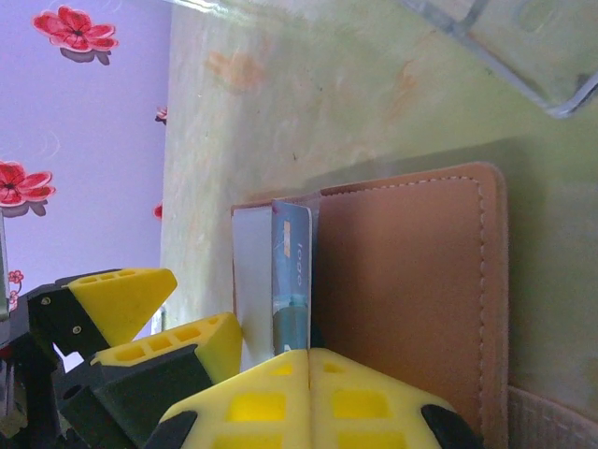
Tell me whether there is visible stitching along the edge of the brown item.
Yes, stitching runs along its edge.
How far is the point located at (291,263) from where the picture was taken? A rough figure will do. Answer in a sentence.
The distance between the lens and the point located at (291,263) is 12 cm.
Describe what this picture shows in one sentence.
Yellow and black gripper fingers are near a brown stitched leather-like item with a blue and white card-like piece on it, on a pale green marbled surface beside a lilac area with red flowers.
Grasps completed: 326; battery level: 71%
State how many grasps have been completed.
326 grasps
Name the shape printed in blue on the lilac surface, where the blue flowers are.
The flowers on the lilac surface are red, not blue.
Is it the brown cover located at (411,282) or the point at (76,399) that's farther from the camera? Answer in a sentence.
When the brown cover located at (411,282) and the point at (76,399) are compared by camera distance, the farther is the point at (76,399).
